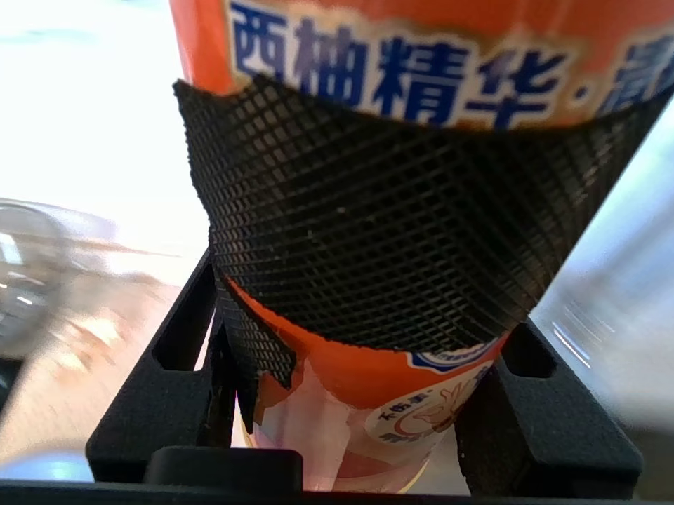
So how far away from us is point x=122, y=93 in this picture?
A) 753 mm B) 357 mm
B) 357 mm
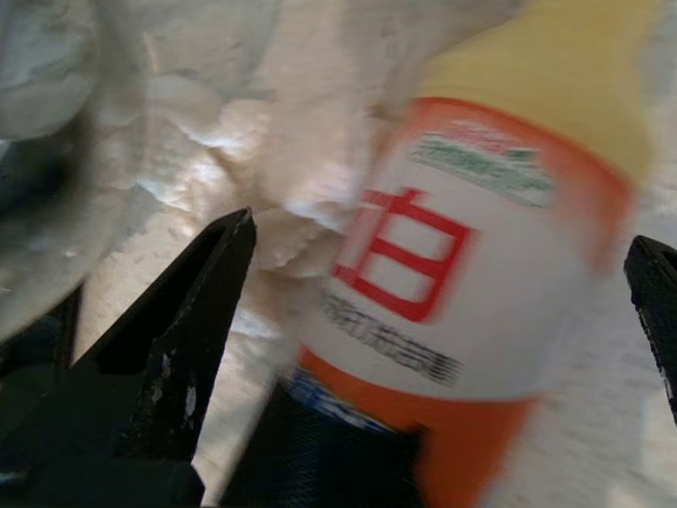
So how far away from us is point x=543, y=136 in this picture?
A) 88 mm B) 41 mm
A) 88 mm
